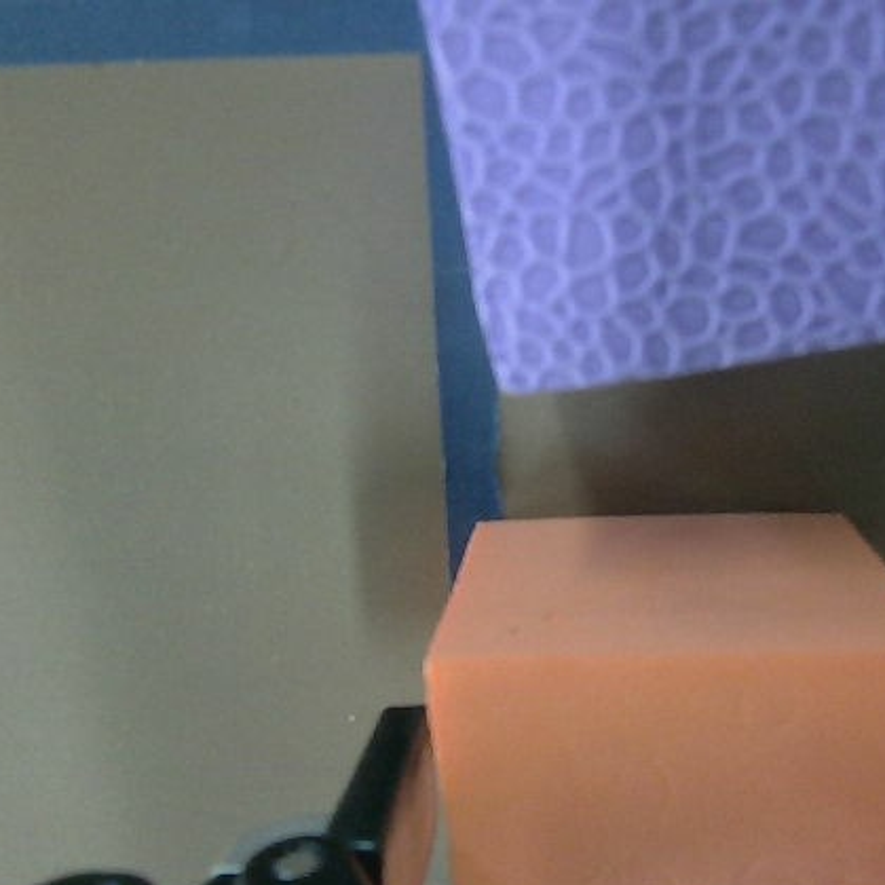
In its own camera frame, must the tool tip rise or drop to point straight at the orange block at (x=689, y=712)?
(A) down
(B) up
(B) up
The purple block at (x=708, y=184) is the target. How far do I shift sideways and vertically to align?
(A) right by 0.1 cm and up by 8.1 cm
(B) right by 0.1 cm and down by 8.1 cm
(A) right by 0.1 cm and up by 8.1 cm
